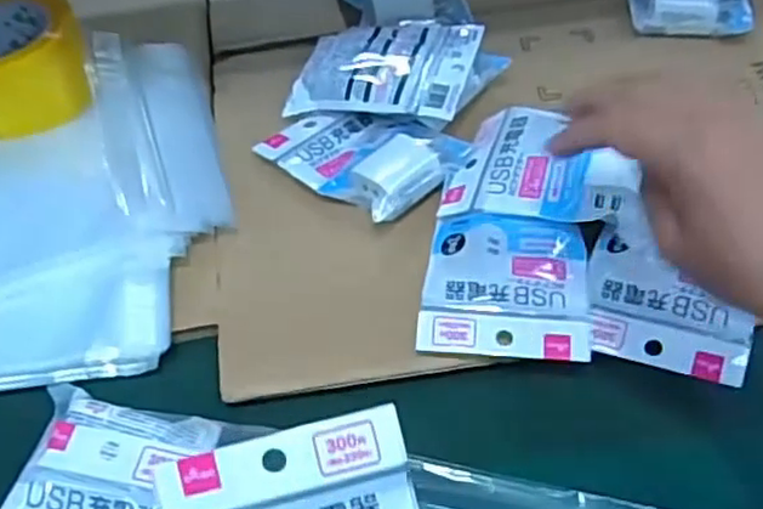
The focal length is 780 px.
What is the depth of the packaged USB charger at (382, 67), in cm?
56.4
